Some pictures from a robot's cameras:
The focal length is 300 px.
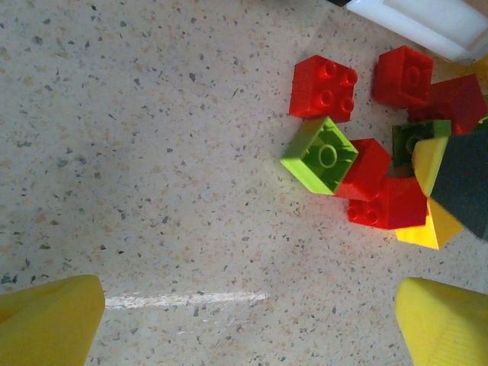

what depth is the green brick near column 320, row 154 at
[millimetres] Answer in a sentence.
The camera is 167 millimeters from the green brick near column 320, row 154.
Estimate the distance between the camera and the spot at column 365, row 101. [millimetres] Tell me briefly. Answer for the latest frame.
Looks like 207 millimeters.
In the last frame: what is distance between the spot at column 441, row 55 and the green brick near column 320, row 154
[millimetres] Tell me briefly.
Around 126 millimeters, point to point.
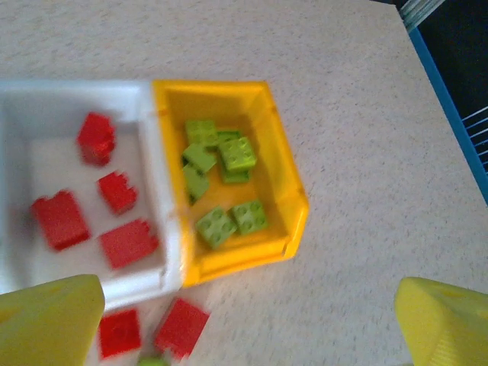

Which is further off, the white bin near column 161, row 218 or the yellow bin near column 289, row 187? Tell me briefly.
Probably the yellow bin.
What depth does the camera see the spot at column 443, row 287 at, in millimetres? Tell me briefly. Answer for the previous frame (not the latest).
I'd estimate 81 millimeters.
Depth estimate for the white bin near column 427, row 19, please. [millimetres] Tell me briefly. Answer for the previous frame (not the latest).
Approximately 177 millimeters.
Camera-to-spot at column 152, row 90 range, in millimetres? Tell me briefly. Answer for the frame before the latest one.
Estimated at 144 millimeters.
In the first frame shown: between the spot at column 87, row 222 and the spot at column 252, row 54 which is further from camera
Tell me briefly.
That's the spot at column 252, row 54.
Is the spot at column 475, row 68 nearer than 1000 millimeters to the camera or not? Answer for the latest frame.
yes
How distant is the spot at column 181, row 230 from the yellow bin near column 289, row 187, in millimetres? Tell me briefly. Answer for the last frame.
Around 113 millimeters.
